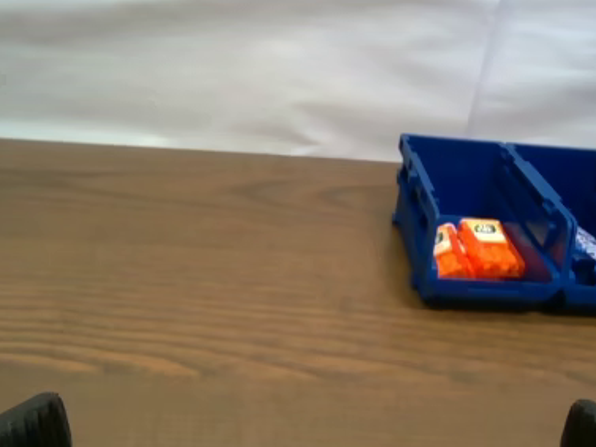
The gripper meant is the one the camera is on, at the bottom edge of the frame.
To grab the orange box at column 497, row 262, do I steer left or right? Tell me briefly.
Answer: Right, as far as I can tell.
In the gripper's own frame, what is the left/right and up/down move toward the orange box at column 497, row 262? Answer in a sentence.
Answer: Go 0.127 meters to the right and 0.113 meters down.
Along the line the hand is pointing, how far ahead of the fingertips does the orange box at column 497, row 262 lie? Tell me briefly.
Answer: Something like 0.276 meters.
